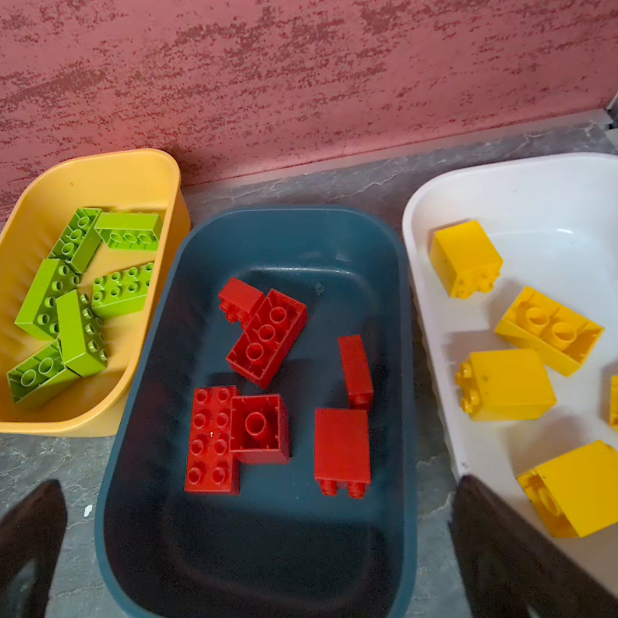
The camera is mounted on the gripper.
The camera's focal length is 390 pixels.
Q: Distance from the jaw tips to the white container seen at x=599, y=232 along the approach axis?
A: approximately 20.7 cm
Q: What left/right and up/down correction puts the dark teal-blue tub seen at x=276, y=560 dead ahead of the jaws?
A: 1.7 cm right / 16.1 cm down
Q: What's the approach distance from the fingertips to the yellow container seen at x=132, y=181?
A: approximately 33.6 cm
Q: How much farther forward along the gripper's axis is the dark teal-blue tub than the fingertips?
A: approximately 7.9 cm
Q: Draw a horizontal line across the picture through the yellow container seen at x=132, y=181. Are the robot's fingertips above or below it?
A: below
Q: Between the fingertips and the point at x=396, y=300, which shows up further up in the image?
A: the point at x=396, y=300
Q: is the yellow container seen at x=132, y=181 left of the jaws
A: yes
